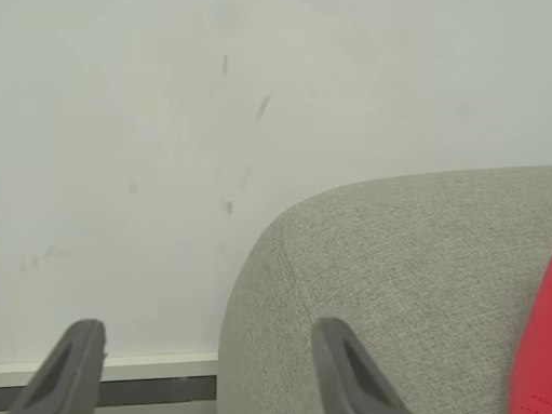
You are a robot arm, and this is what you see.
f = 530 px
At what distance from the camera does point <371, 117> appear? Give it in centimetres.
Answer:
47.7 cm
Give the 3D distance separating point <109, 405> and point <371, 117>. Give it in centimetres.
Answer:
41.7 cm
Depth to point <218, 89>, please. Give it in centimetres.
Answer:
44.8 cm
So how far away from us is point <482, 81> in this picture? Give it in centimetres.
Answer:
47.8 cm
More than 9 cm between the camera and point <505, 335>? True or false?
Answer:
true
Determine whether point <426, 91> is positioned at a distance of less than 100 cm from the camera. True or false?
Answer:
true
